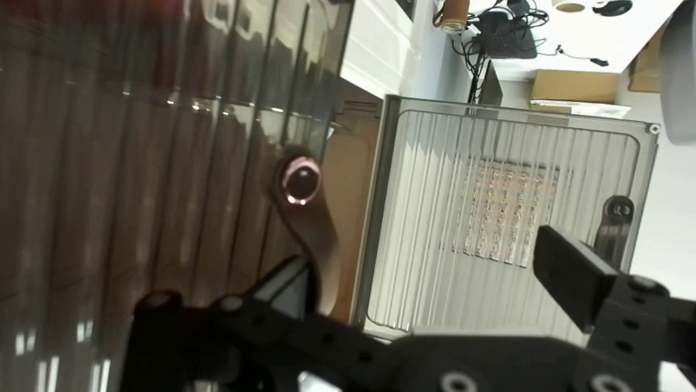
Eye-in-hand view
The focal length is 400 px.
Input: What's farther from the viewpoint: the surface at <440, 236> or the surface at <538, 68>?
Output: surface at <538, 68>
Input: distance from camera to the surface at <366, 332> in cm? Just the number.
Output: 9
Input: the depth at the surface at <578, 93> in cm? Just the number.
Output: 251
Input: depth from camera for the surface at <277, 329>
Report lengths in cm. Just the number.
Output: 10
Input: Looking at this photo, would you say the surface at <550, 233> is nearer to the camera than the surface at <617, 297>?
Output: nope
